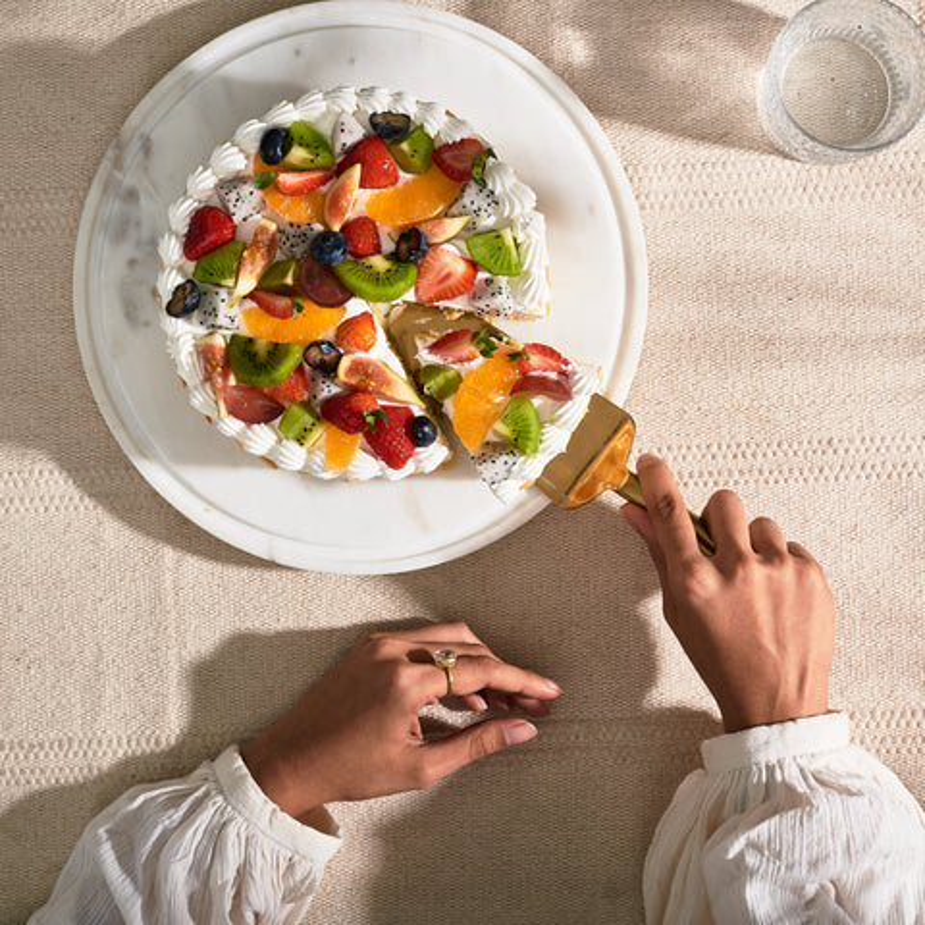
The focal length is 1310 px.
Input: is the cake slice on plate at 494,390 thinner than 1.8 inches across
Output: no
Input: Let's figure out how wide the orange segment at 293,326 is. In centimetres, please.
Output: Approximately 2.1 centimetres.
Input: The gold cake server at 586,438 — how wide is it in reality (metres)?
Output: Just about 0.055 metres.
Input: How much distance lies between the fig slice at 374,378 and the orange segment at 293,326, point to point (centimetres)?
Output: That's roughly 4.7 centimetres.
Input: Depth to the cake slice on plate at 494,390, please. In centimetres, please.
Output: Around 64.8 centimetres.
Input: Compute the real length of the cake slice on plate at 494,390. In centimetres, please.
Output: I'd guess 10.9 centimetres.
